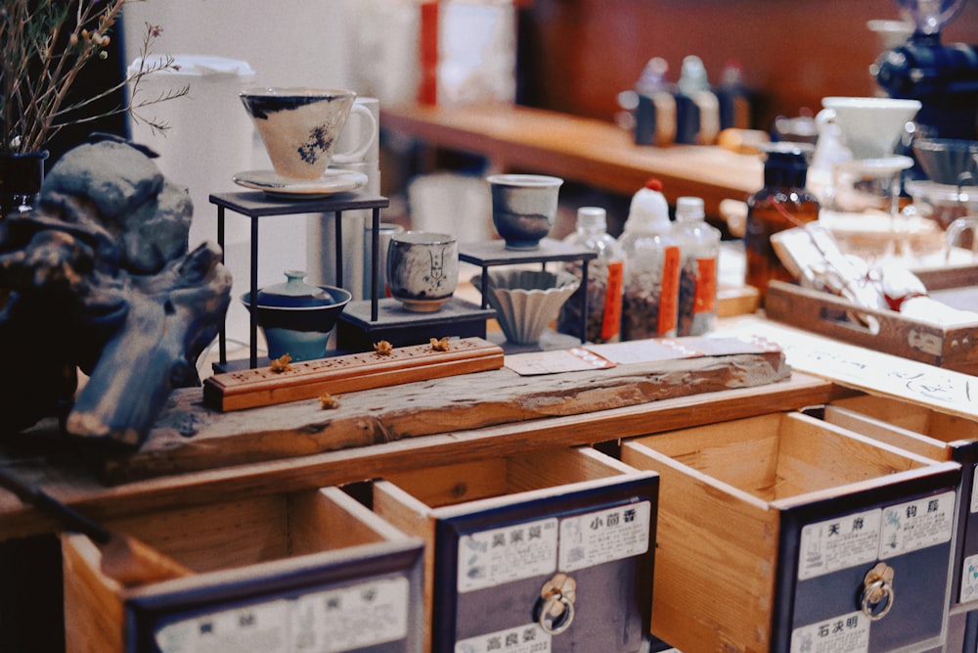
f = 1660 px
The longest side of the amber glass bottle at pixel (777, 210) is approximately 0.2 m.
To grasp the amber glass bottle at pixel (777, 210), the gripper must open about 0.1 m.
Measured from the camera, the weathered wooden plank at pixel (425, 410) is 1.6 m away.
The direct distance between the black metal display stand at pixel (294, 207) and the weathered wooden plank at pixel (425, 410) works out to 0.2 m.
The estimated distance from the ceramic cup with blue glaze at pixel (307, 127) to the amber glass bottle at pixel (777, 210) is 0.8 m.
